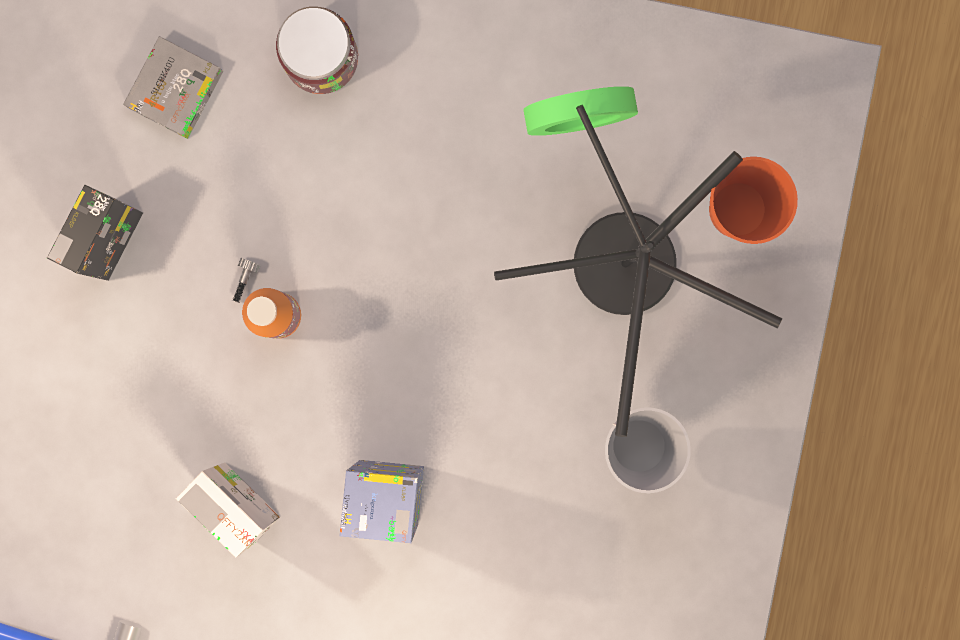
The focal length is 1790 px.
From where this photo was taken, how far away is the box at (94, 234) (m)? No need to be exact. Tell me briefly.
The depth is 1.8 meters.
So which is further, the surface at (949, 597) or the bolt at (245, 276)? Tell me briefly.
The surface at (949, 597) is further away.
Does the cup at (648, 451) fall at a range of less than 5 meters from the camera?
Yes.
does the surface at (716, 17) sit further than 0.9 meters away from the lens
Yes.
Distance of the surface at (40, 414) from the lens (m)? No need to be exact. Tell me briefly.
About 2.0 meters.
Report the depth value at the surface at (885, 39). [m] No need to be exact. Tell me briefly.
That's 2.7 meters.
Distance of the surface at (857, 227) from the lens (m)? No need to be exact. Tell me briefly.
Depth: 2.7 meters.
